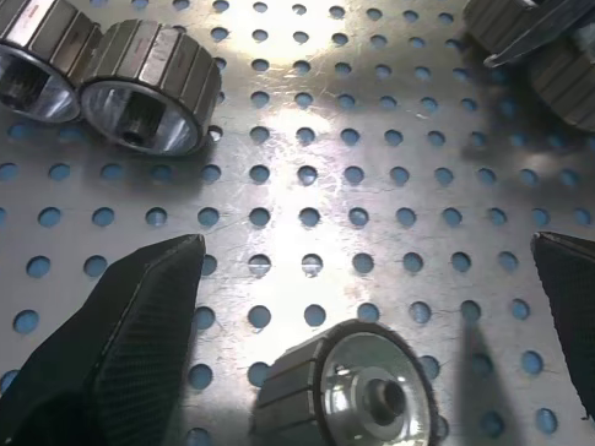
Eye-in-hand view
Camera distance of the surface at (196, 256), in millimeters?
97
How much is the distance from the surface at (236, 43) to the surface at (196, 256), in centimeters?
10.1
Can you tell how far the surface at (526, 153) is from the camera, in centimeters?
16.0
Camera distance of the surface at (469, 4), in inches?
7.1
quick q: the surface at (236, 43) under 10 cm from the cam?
No
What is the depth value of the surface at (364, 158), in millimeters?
152
